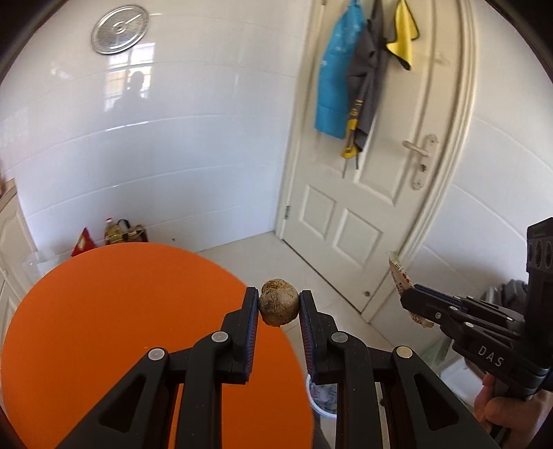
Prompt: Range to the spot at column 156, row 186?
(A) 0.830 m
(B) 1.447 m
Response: A

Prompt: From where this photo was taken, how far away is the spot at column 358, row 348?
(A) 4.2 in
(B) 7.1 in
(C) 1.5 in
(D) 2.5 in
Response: D

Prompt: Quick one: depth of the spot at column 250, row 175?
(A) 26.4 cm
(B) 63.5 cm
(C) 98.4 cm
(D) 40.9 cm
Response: C

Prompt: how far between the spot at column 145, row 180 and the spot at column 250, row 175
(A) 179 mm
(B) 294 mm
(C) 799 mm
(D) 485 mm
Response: D

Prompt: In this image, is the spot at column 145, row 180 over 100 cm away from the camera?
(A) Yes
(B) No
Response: B

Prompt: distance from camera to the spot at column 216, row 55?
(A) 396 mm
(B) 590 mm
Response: B

